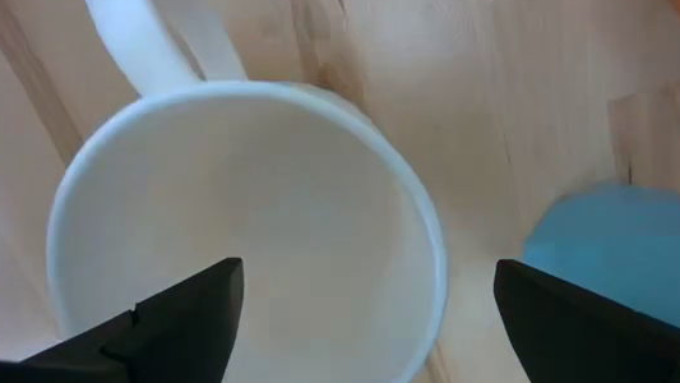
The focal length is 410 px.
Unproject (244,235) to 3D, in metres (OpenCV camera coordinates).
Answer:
(-0.047, 0.022, 0.200)

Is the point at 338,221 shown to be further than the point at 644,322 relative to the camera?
Yes

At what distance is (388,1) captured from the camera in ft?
0.607

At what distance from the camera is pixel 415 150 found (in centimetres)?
20.1

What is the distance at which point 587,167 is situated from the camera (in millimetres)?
202

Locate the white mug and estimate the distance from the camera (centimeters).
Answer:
[253, 226], 20.0 centimeters

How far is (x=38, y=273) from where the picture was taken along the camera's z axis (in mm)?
218

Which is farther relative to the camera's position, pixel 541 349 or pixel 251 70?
pixel 251 70

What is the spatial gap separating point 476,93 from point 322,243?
102 mm

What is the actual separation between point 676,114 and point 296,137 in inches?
7.05

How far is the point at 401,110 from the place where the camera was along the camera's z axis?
19.6cm

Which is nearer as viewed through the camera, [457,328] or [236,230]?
[236,230]

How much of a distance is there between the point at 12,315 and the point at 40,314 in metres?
0.016

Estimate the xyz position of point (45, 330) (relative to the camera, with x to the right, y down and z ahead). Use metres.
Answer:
(-0.166, 0.078, 0.226)

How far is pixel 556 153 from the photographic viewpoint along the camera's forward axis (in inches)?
7.91

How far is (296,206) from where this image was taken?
19.9cm

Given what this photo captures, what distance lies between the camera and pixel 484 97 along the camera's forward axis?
0.195 meters

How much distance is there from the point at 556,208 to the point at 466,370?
0.340ft
